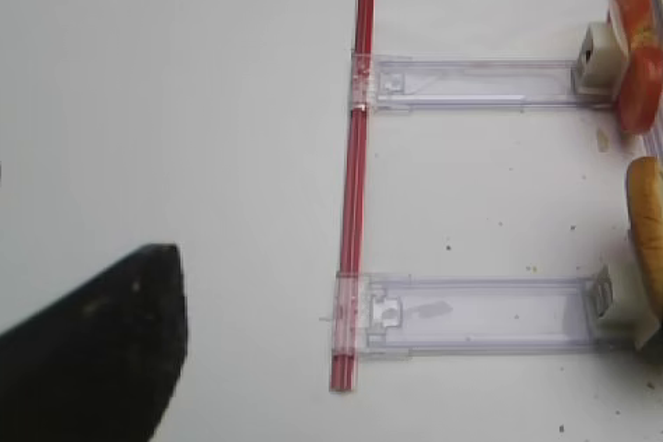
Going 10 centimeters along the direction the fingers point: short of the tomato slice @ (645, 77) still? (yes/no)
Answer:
Yes
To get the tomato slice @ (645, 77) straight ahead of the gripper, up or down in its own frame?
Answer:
In the gripper's own frame, the vertical direction toward the tomato slice @ (645, 77) is down.
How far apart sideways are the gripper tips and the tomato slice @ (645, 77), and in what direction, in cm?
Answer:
Relative to the jaws, the side-to-side position of the tomato slice @ (645, 77) is 11.3 centimeters right.
